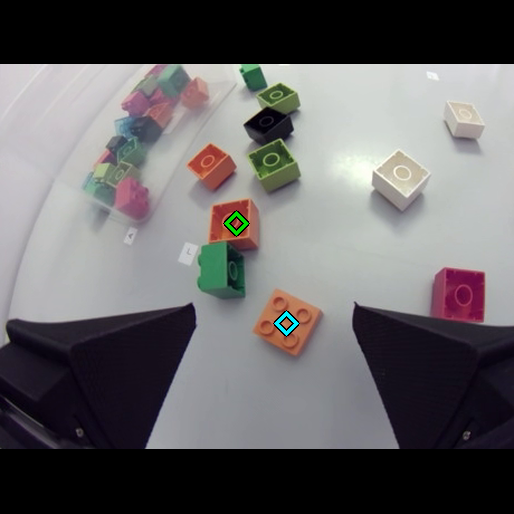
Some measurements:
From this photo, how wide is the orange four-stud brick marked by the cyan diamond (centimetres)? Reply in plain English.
Roughly 3.2cm.
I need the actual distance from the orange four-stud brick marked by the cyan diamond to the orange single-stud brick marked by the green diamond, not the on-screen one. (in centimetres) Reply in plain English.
Best guess: 8.4cm.
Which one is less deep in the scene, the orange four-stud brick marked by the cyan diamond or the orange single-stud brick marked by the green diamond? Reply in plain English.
Going with the orange four-stud brick.
